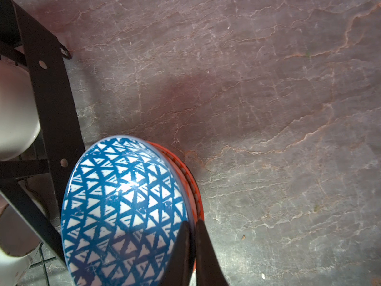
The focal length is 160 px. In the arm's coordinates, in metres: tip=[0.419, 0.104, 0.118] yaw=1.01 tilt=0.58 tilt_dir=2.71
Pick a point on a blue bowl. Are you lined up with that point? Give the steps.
Blue bowl: pixel (122, 210)
Spot straight below the gripper: (196, 191)
Offset right in the image ≈ -0.066 m
Offset up in the image ≈ -0.006 m
Image right, in the arm's axes = (cos(yaw), sin(yaw)) = (cos(1.01), sin(1.01)) = (0.532, 0.847)
Image up, in the arm's axes = (-sin(yaw), cos(yaw)) = (-0.847, 0.532)
Move = offset right · image right + offset up · image up = -0.066 · (0.532, 0.847) + (-0.006) · (-0.847, 0.532) = (-0.030, -0.059) m
New position = tip + move = (0.419, 0.104) + (-0.030, -0.059) = (0.389, 0.045) m
Distance to move = √((-0.030)² + (-0.059)²) = 0.066 m
Lined up (within 0.02 m)? 0.066 ≥ 0.02, so no
